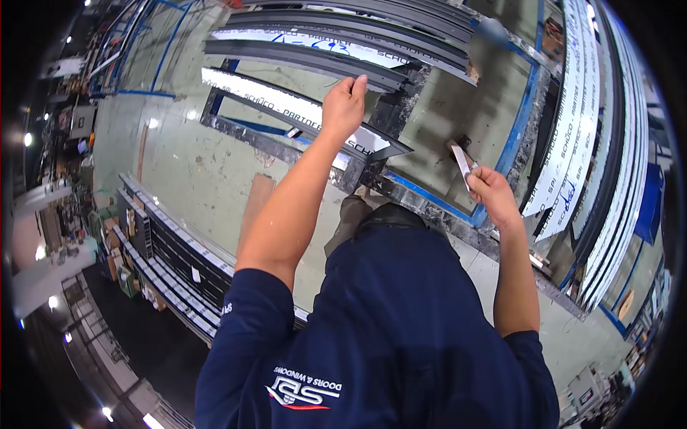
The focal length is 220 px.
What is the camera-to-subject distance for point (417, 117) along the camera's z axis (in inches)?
46.70

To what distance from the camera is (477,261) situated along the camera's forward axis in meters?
1.311

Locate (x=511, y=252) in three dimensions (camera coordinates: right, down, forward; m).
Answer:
(0.320, 0.064, 0.323)

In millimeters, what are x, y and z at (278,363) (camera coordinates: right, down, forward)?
(-62, 140, 173)

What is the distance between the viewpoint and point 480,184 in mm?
354

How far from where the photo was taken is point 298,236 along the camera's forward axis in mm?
323

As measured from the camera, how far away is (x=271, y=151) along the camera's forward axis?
0.589m

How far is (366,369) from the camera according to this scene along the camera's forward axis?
161 millimetres

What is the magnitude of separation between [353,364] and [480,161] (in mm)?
1364

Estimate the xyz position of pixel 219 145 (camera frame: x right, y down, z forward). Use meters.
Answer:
(-1.041, -0.622, 1.579)

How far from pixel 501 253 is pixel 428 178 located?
1002 mm

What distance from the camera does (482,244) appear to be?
0.504 meters

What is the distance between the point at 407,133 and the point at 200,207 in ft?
6.058

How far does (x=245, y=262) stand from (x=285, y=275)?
0.203ft

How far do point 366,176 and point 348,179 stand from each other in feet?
0.156

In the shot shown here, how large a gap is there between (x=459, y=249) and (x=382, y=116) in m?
1.169

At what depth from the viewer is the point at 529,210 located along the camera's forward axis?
1.314ft

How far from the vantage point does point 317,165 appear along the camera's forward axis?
1.103ft
